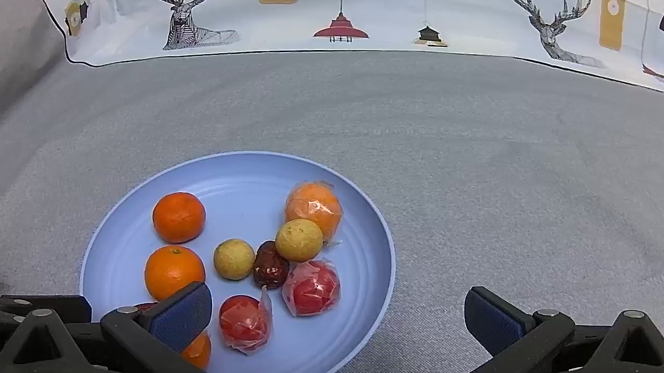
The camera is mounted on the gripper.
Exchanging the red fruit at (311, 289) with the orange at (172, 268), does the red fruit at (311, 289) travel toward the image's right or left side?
left
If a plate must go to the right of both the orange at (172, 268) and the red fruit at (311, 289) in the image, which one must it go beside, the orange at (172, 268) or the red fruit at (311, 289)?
the red fruit
